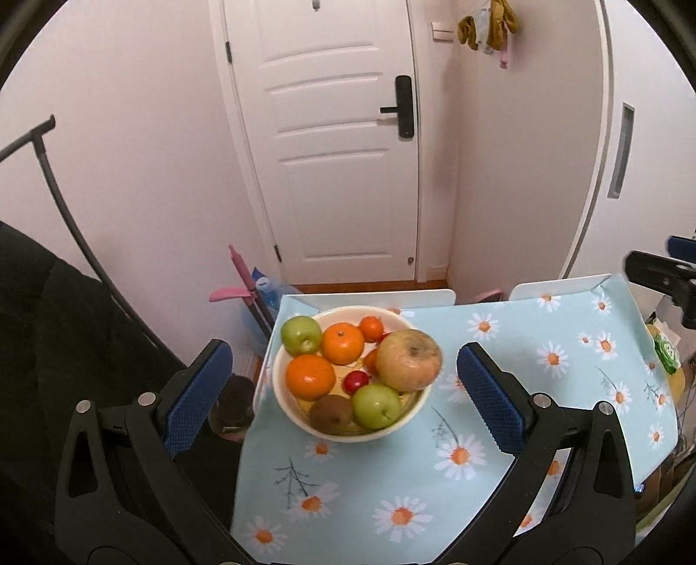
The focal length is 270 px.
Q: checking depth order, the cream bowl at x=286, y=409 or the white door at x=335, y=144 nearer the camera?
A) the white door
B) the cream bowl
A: B) the cream bowl
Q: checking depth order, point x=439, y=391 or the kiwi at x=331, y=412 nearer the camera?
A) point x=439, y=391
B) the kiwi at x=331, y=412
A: B) the kiwi at x=331, y=412
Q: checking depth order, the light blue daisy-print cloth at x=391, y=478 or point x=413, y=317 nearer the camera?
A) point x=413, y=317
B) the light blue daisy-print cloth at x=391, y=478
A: B) the light blue daisy-print cloth at x=391, y=478
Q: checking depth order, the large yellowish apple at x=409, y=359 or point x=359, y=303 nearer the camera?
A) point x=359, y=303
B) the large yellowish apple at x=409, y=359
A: B) the large yellowish apple at x=409, y=359
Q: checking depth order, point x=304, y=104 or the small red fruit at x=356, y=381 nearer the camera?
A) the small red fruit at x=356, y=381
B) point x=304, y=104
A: A) the small red fruit at x=356, y=381
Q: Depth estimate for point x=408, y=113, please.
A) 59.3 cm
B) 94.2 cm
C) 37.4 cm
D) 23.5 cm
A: B) 94.2 cm
